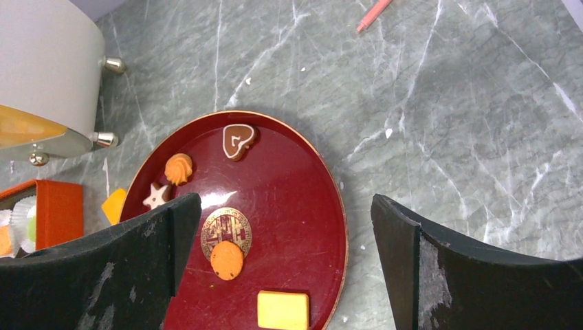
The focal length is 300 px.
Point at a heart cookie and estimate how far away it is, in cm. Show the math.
Pixel: (238, 139)
Edge pixels: (239, 124), (239, 159)
Apparent size = 159 - 124 = 35 px
Physical size ≈ 4.4 cm
Depth = focal length · physical size / apparent size = 300 · 4.4 / 35 = 37.7 cm
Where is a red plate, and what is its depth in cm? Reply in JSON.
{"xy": [295, 206], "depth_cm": 33.4}
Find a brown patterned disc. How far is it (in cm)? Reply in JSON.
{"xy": [225, 227], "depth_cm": 35.8}
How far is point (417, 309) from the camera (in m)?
0.09
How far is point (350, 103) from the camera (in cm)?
34.1
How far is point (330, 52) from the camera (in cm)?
36.3
